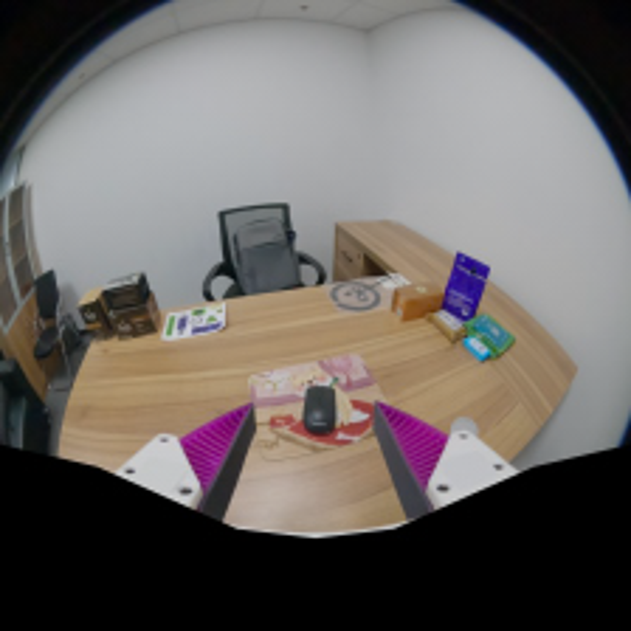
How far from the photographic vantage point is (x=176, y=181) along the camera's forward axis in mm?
1317

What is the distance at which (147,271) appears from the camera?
1.589 meters

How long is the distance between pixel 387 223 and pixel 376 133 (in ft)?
2.649

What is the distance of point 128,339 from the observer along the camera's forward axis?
57.4cm

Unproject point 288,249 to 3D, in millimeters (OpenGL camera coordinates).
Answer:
(-146, 349, -1292)

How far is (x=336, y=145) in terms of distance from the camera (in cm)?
149.7

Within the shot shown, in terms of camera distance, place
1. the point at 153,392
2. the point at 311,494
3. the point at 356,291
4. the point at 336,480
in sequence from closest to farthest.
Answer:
the point at 311,494, the point at 336,480, the point at 153,392, the point at 356,291

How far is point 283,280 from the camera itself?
50.03 inches

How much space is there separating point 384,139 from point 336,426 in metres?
1.889

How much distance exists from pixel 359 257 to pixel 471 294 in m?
0.709

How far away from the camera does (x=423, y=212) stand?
1.326m

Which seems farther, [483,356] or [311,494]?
[483,356]

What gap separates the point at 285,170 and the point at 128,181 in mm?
1201

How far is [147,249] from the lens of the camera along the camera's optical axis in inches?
59.03

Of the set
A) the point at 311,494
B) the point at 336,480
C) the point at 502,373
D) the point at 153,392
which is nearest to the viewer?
the point at 311,494

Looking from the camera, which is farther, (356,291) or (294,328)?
(356,291)

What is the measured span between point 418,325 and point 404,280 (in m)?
0.269

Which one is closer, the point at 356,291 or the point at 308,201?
the point at 356,291

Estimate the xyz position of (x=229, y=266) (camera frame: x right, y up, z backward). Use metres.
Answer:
(-0.500, 0.278, -1.352)

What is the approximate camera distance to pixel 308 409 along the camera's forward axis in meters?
0.416

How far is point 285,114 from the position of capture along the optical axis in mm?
1275

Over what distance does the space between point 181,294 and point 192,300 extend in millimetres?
109

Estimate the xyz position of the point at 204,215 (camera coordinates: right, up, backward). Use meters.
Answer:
(-0.795, 0.703, -1.528)
